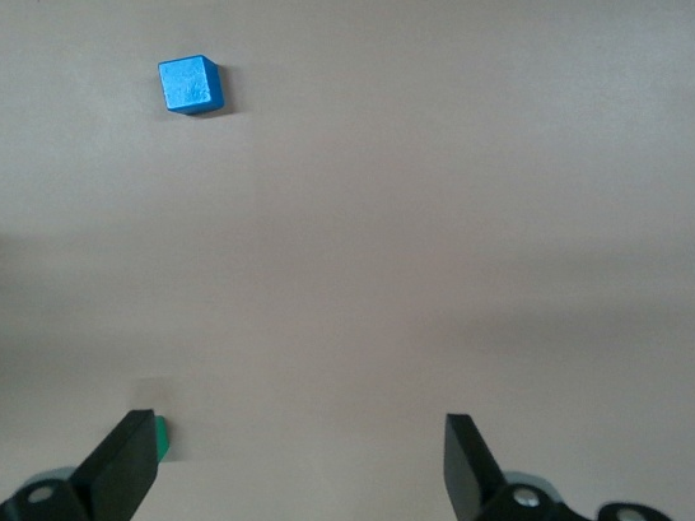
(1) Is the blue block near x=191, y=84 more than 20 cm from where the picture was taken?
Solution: Yes
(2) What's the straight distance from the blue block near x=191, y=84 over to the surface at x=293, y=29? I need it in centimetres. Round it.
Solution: 13 cm
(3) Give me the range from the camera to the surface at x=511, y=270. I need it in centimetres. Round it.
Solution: 58 cm
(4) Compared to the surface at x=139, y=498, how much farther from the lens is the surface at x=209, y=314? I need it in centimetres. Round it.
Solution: 46 cm
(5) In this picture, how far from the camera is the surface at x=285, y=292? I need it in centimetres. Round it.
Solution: 59 cm
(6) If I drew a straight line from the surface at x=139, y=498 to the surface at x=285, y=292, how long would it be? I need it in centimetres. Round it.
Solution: 46 cm
